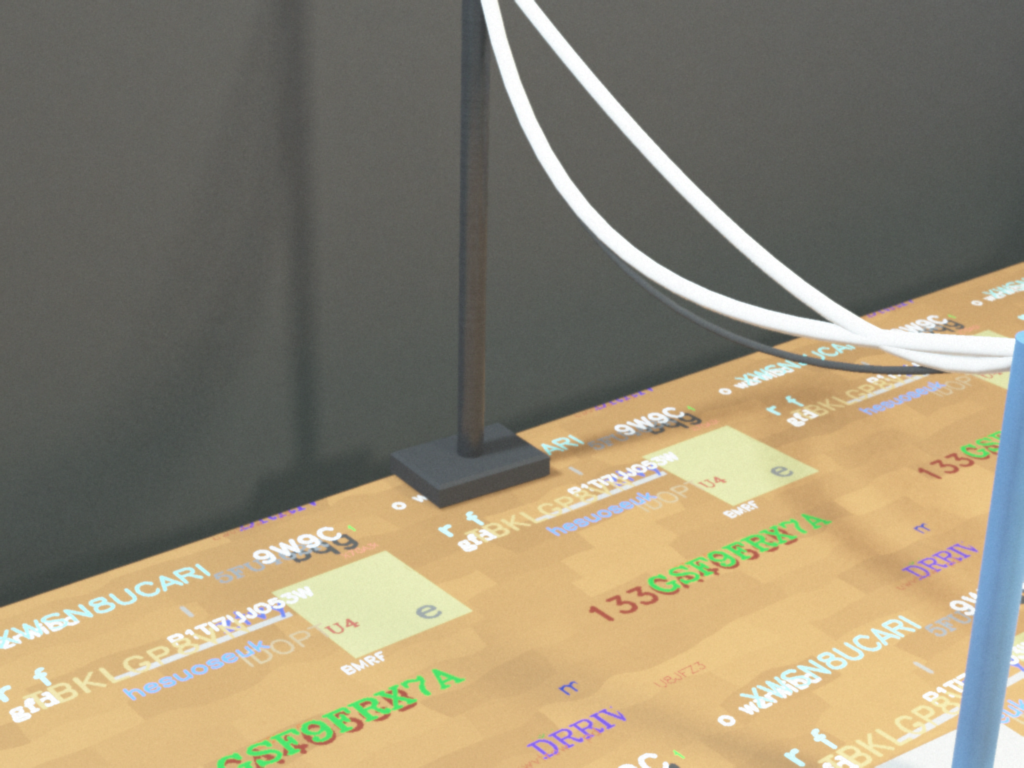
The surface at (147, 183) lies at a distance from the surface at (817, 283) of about 60 cm.
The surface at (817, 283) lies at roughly 140 cm from the camera.
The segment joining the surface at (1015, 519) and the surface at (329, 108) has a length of 52 cm.
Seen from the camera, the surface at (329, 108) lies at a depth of 105 cm.
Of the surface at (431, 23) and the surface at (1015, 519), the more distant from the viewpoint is the surface at (431, 23).
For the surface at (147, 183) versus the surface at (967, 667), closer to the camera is the surface at (967, 667).
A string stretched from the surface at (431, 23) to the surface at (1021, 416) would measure 53 cm.
